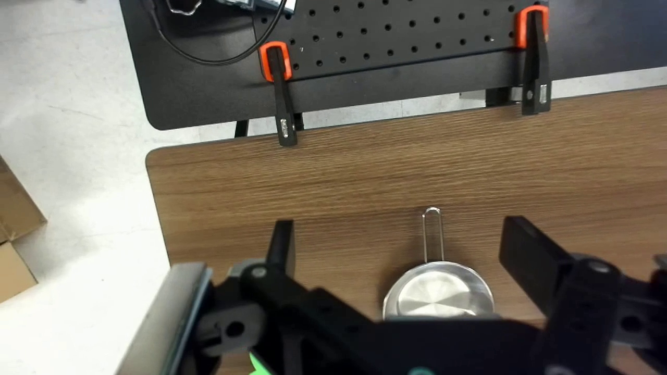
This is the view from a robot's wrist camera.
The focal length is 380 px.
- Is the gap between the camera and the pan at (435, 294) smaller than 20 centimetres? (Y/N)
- N
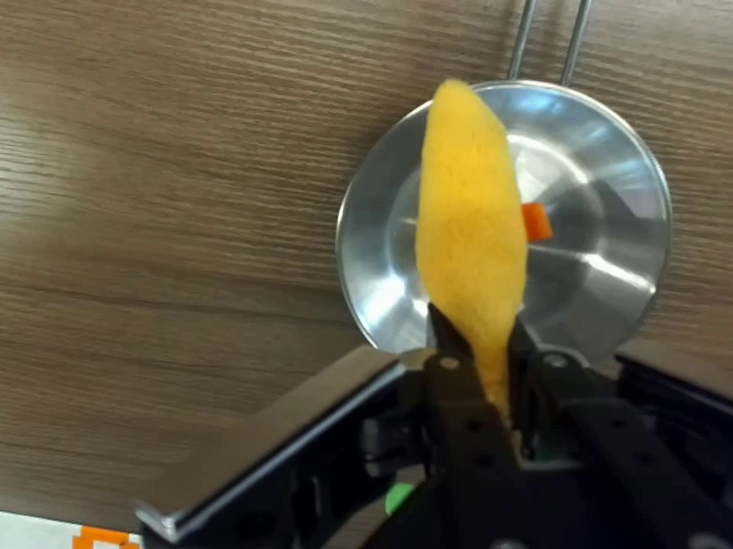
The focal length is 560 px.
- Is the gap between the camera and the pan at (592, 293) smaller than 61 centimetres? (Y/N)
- Y
